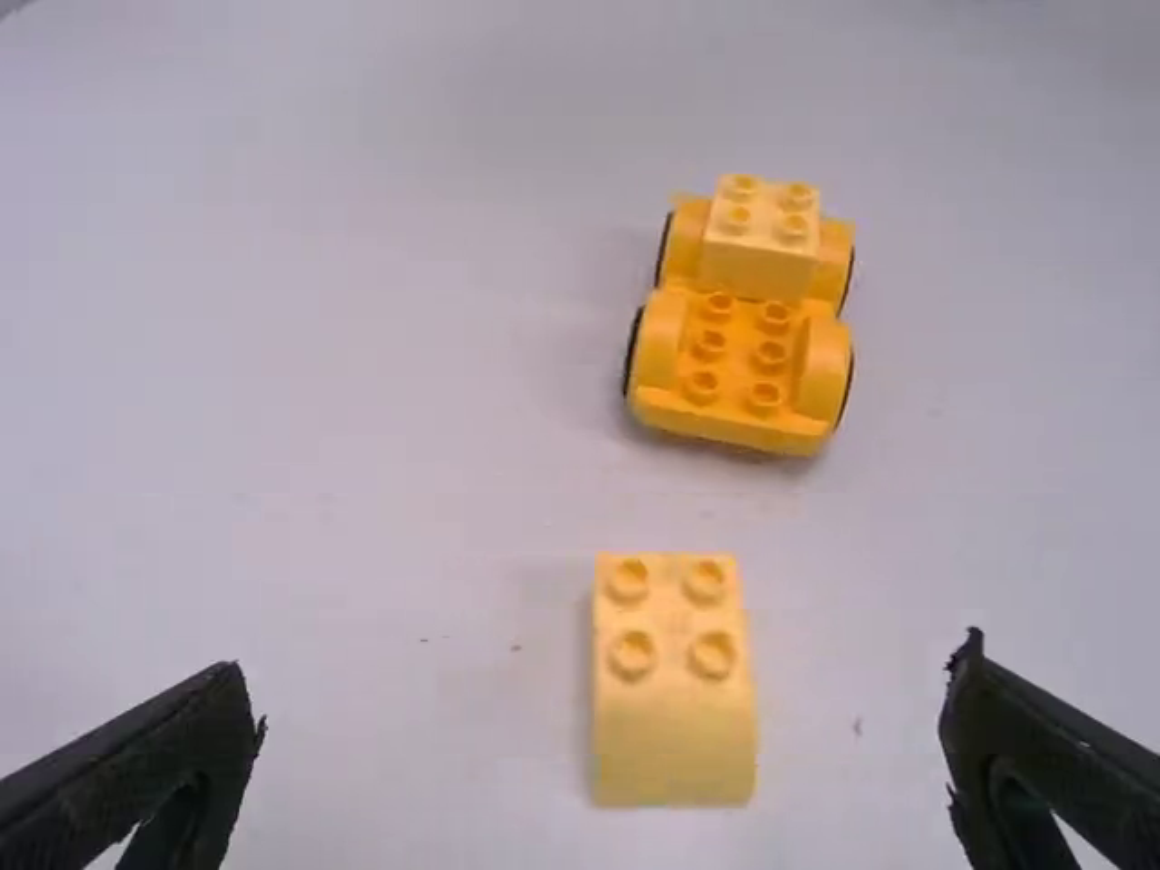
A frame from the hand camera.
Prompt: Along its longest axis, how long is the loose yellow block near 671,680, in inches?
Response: 2.1 inches

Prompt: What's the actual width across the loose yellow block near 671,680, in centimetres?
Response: 3.3 centimetres

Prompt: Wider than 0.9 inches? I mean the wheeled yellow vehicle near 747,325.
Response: yes

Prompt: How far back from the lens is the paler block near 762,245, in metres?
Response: 0.200 metres

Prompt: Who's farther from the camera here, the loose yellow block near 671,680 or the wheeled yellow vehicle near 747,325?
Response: the wheeled yellow vehicle

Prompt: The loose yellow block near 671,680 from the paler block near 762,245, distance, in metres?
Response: 0.123 metres

